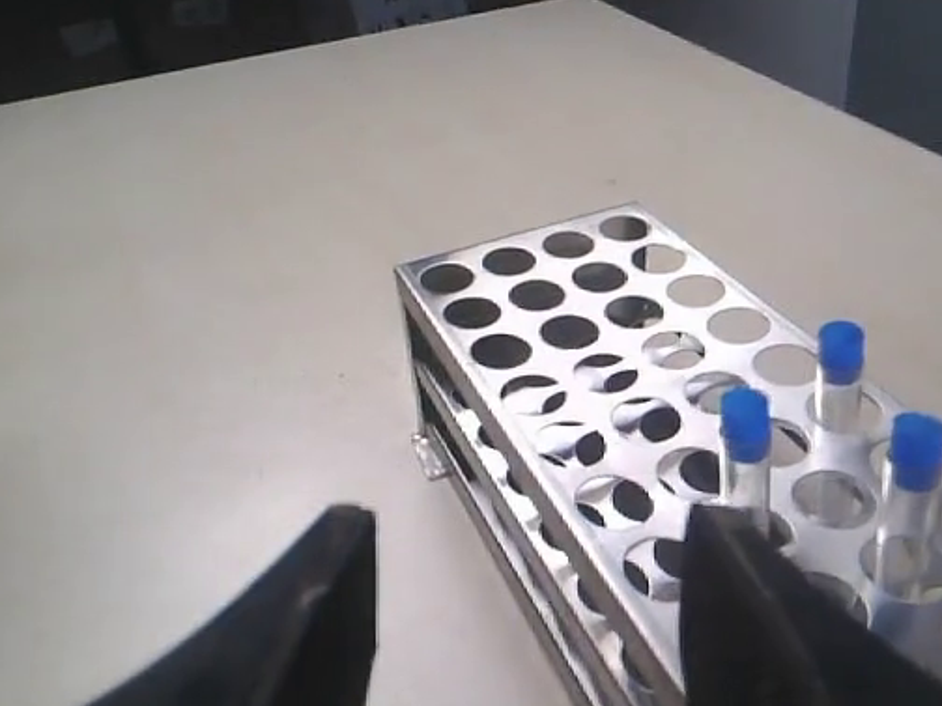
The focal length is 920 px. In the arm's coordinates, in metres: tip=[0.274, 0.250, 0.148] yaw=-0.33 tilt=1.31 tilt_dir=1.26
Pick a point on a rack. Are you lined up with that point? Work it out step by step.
Rack: at (539, 288)
Spot straight below the gripper: below the picture
Offset right in the picture ~ -0.003 m
Offset up in the picture ~ 0.209 m
Picture right, in the arm's axes = (cos(yaw), sin(yaw)) = (cos(-0.33), sin(-0.33)) = (0.946, -0.324)
Picture up, in the arm's axes = (-sin(yaw), cos(yaw)) = (0.324, 0.946)
Move = offset right * picture right + offset up * picture up = -0.003 * (0.946, -0.324) + 0.209 * (0.324, 0.946) = (0.065, 0.199) m
New position = tip + move = (0.274, 0.250) + (0.065, 0.199) = (0.339, 0.449) m
Distance to move = sqrt(0.065**2 + 0.199**2) = 0.209 m
Lined up (within 0.02 m)? 0.209 >= 0.02, so no
